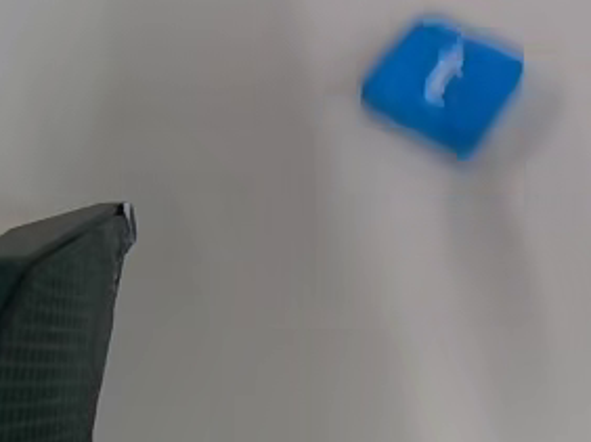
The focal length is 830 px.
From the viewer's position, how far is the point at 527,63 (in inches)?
8.54

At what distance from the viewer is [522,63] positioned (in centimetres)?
19.9

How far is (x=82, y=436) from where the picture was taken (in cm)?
8.8

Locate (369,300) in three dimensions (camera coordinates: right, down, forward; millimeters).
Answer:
(17, 18, 186)

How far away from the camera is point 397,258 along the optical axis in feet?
0.626

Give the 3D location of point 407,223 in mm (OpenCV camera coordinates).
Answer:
(27, 0, 196)

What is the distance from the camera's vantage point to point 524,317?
177 millimetres

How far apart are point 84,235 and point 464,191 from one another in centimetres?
12.4

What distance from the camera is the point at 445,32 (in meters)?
0.209

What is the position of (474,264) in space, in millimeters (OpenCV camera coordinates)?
(41, 10, 187)

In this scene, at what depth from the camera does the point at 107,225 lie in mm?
99

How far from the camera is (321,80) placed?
0.225 m

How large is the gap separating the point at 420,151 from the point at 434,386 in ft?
0.204

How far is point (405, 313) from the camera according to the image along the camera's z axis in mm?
183
